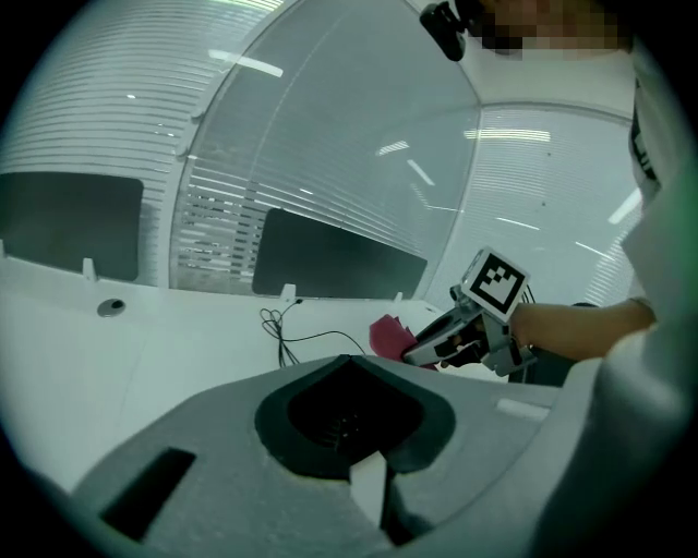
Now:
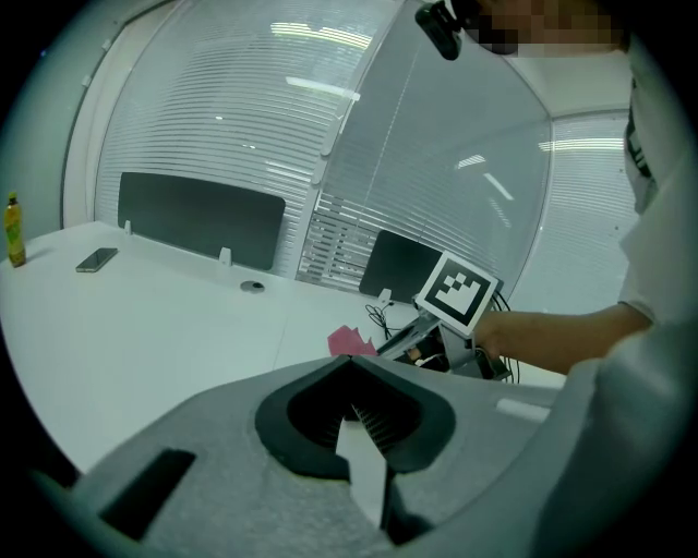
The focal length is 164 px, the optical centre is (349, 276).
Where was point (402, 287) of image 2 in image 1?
[310, 280]
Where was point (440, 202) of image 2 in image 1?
[350, 174]
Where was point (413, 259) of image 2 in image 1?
[319, 244]
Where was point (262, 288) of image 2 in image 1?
[121, 305]
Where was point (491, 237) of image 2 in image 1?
[412, 216]
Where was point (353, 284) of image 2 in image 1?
[244, 282]
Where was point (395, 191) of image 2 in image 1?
[291, 159]
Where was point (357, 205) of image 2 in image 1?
[239, 178]
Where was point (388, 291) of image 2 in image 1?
[292, 287]
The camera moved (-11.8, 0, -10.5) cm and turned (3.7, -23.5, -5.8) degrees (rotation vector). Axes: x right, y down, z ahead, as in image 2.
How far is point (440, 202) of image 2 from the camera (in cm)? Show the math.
Match in image 1: (350, 174)
Lens distortion: too large to triangulate
Depth by eye ≈ 55.9 cm
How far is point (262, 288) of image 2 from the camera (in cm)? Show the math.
Match in image 1: (121, 305)
Lens distortion: too large to triangulate
Depth by eye ≈ 43.6 cm
